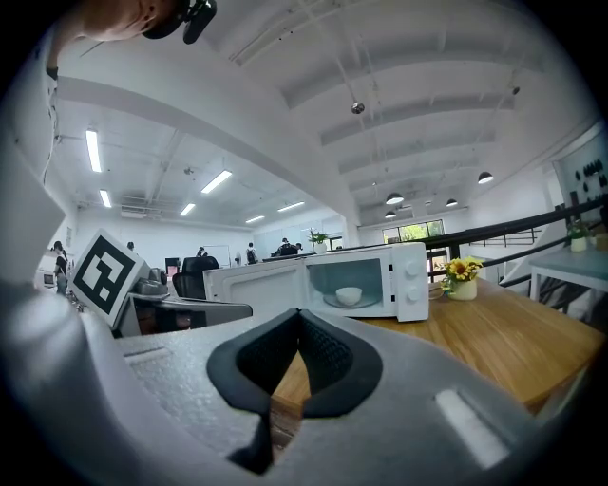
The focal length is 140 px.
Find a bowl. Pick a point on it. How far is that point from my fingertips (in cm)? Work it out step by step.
Where the fingertips would meet: pixel (292, 308), depth ≈ 10.7 cm
Bowl: pixel (349, 296), depth ≈ 50.0 cm
Forward = object depth - fingertip depth = 50.0 - 10.7 = 39.3 cm
Right of the fingertips ≈ 18.3 cm
Down from the fingertips ≈ 15.4 cm
Straight-line distance = √(forward² + right² + down²) = √(39.3² + 18.3² + 15.4²) = 46.0 cm
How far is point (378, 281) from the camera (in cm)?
63.5
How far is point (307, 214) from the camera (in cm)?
569.4
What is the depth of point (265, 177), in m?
3.987
